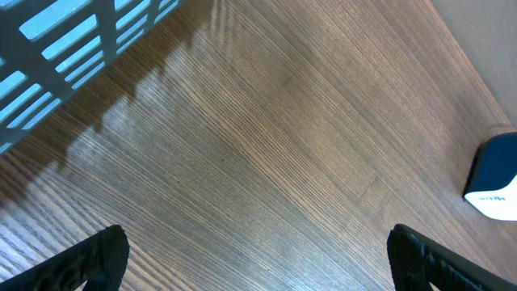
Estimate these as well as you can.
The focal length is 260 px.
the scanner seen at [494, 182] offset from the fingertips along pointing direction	23.4 cm
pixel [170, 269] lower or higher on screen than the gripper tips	lower
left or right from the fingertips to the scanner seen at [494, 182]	right
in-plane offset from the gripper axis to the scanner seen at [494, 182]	right by 32.9 cm and down by 13.3 cm
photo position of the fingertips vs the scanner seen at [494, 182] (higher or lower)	lower
